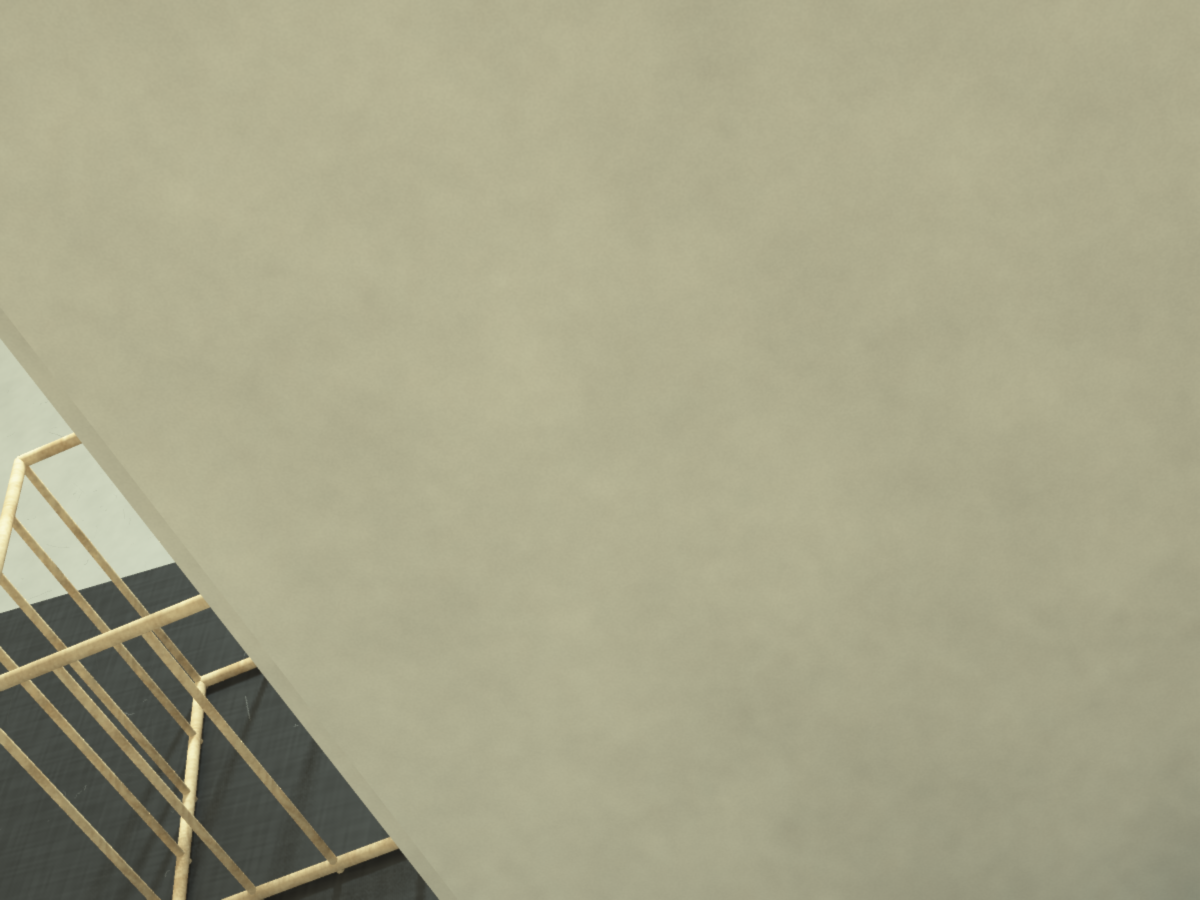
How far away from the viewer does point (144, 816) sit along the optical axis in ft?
3.484

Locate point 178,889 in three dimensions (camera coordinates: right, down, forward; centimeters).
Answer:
(-23.5, 24.5, 106.5)

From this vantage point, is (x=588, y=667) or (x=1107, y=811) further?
(x=1107, y=811)

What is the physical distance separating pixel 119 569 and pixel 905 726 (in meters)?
2.073

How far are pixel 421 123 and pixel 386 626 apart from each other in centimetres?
16.9

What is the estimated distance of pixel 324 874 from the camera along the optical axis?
1033 millimetres

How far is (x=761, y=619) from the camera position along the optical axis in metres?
0.555

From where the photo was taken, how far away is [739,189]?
46.2 cm

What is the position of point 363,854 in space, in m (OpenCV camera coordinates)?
(-0.127, 0.217, 1.028)

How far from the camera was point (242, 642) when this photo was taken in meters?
0.568

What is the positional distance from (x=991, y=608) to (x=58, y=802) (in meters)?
0.597

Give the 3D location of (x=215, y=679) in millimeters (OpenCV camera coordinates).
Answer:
(-240, 143, 1195)

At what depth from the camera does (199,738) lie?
3.804 feet

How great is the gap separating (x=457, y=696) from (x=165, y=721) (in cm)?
66.5

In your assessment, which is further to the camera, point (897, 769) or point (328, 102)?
point (897, 769)

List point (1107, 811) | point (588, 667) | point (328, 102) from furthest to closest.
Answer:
point (1107, 811), point (588, 667), point (328, 102)

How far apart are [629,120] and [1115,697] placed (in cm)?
24.7

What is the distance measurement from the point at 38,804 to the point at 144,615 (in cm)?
14.2

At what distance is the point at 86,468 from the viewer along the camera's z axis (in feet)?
9.028

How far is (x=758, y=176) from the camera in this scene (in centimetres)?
45.9

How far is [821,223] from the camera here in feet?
1.535

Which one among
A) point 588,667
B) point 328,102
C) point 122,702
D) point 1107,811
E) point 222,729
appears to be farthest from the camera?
point 122,702

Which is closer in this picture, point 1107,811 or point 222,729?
point 1107,811
